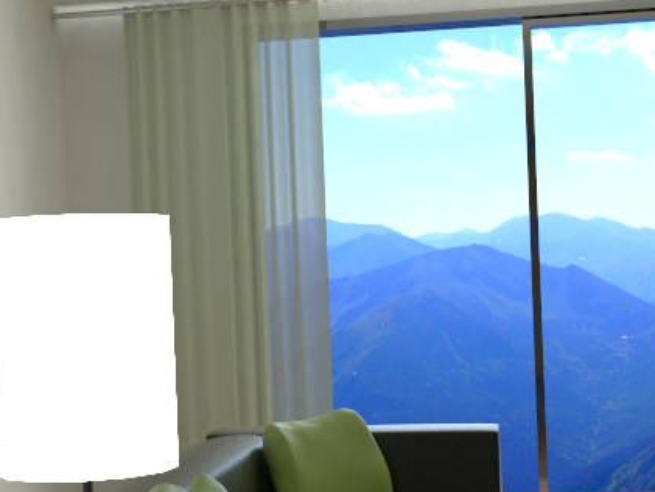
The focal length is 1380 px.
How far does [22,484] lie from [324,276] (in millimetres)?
1788

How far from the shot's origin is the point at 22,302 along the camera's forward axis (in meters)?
2.05

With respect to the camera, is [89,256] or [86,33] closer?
[89,256]

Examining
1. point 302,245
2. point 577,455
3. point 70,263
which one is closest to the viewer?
point 70,263

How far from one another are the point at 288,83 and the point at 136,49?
82cm

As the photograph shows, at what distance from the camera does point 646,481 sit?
42.1 feet

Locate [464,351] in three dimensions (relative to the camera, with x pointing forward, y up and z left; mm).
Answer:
(13078, -998, -1296)

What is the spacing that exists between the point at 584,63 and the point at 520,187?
1299 millimetres

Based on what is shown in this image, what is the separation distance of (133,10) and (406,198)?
634 centimetres

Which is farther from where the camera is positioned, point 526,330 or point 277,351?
point 526,330

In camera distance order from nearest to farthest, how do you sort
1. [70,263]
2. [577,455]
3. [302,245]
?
[70,263], [302,245], [577,455]

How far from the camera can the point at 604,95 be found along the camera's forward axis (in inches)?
512

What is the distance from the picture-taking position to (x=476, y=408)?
514 inches

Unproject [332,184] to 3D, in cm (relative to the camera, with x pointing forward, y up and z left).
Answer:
(1310, 58, -4)

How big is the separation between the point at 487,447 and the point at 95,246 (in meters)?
2.80

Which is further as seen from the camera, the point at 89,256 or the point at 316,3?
the point at 316,3

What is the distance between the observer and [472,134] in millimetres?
13137

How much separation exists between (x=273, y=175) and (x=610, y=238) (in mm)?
6660

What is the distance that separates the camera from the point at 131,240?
2.08m

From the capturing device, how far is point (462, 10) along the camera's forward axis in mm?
7001

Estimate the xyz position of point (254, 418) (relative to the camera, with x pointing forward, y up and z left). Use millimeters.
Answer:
(6971, -874, 372)

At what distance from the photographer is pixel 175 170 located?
7072 mm

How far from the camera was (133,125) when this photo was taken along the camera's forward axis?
23.4 feet
